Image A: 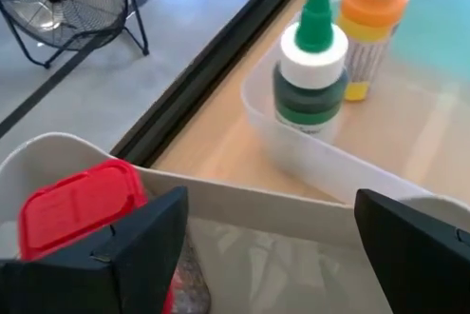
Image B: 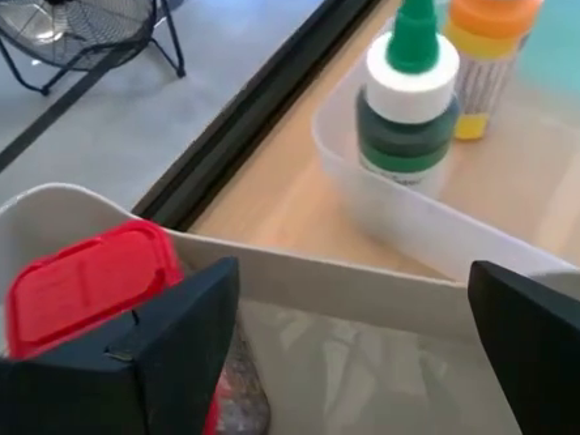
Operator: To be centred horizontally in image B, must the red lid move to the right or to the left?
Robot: right
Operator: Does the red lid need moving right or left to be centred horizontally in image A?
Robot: right
